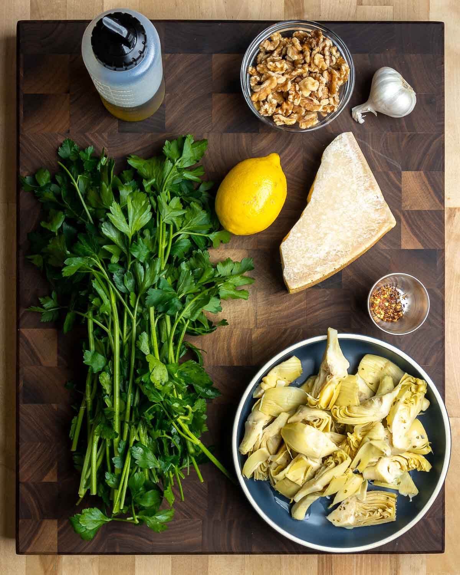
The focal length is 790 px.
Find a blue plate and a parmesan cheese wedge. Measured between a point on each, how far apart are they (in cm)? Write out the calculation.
Blue plate: at (318, 511), depth ~ 76.1 cm
Parmesan cheese wedge: at (335, 218), depth ~ 75.0 cm
Offset across the image ~ 28.1 cm
Depth offset = 76.1 - 75.0 = 1.1 cm
Total distance = sqrt(offset across the image**2 + depth offset**2) = sqrt(28.1**2 + 1.1**2) = 28.1 cm
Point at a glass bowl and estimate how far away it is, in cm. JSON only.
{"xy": [289, 32], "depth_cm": 76.5}
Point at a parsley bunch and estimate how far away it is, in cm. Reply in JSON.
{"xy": [135, 319], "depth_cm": 70.3}
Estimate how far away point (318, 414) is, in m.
0.723
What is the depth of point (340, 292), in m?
0.776
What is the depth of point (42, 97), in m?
0.769
